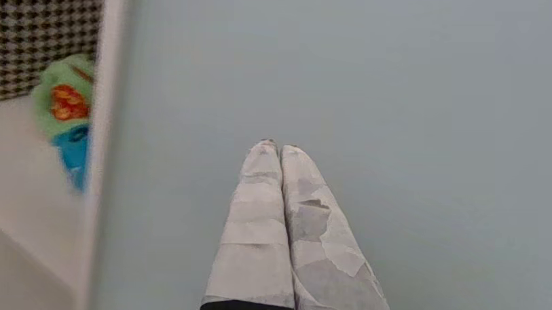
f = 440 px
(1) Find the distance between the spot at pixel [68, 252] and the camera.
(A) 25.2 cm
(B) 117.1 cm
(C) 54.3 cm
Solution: C
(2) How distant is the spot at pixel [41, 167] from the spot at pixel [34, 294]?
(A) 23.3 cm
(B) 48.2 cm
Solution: B
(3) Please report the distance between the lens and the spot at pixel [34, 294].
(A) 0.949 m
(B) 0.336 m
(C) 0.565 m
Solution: A
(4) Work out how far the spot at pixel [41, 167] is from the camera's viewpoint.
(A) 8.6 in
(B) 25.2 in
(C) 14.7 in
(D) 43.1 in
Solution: B
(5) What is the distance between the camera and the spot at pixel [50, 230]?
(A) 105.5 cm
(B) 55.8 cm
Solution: B
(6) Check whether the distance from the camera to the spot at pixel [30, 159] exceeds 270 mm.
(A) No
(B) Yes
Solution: B
